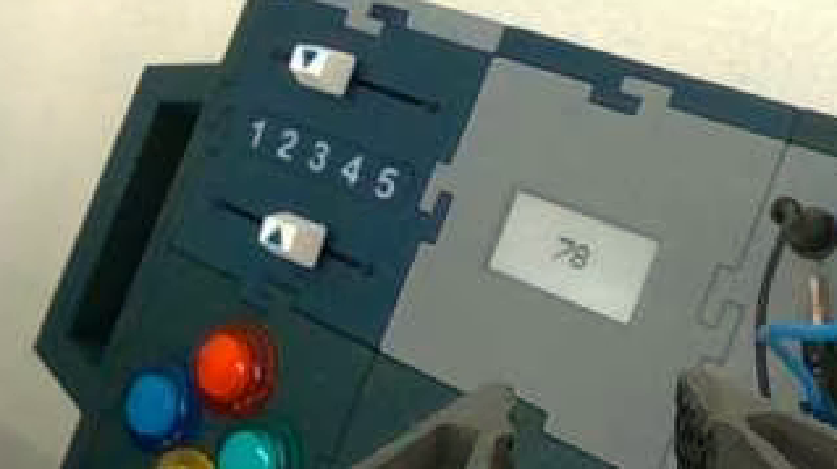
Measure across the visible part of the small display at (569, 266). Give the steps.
True size ≈ 2.5 cm
Edges: (558, 296), (588, 215)
Size in the image = √((588 − 558)² + (296 − 215)²) = 86 px
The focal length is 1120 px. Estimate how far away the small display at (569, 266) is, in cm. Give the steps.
Depth = focal length × true size ÷ size in the image = 1120 × 2.5 ÷ 86 = 32.6 cm
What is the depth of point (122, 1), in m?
0.560
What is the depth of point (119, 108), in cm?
54.4
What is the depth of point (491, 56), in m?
0.347
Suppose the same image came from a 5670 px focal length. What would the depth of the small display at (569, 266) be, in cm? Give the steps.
Depth = focal length × true size ÷ size in the image = 5670 × 2.5 ÷ 86 = 164.8 cm
